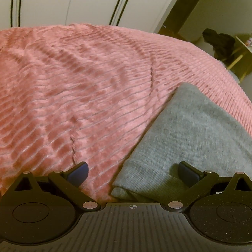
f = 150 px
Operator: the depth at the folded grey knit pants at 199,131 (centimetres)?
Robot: 19.3
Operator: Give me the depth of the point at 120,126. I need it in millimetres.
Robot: 200
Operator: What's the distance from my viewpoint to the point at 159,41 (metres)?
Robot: 0.406
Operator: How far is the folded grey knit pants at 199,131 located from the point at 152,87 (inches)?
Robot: 4.7
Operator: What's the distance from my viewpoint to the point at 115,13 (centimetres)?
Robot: 92.3
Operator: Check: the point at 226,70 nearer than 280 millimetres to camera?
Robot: No.
